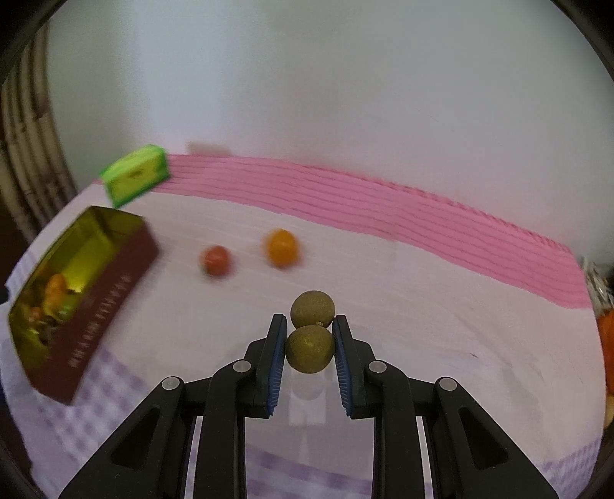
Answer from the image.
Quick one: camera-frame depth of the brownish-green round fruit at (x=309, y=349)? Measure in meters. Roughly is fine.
about 0.10 meters
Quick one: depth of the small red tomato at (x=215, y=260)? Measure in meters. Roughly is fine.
about 0.22 meters
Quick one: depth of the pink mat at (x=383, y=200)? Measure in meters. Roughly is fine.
about 0.33 meters
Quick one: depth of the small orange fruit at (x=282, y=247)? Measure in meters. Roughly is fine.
about 0.23 meters
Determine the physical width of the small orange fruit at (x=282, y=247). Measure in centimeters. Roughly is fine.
about 4 centimeters
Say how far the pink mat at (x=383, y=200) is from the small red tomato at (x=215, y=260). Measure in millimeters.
about 250 millimeters
